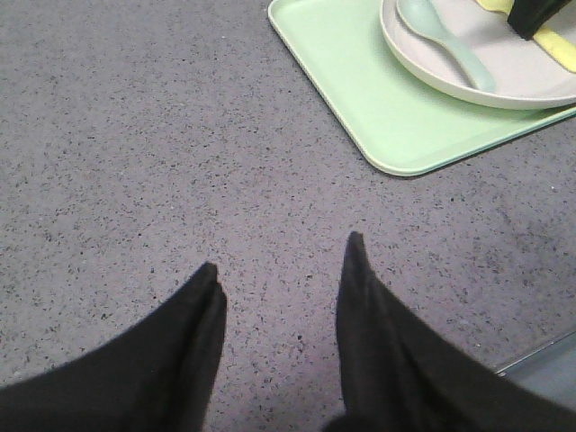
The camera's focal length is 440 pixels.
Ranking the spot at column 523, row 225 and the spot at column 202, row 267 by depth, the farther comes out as the spot at column 523, row 225.
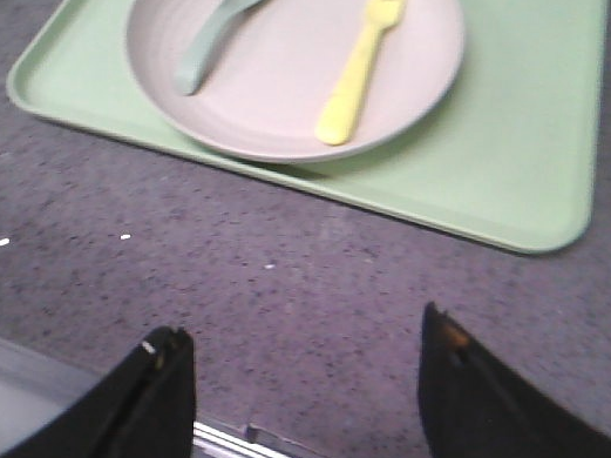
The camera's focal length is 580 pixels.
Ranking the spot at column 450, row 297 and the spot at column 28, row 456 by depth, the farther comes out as the spot at column 450, row 297.
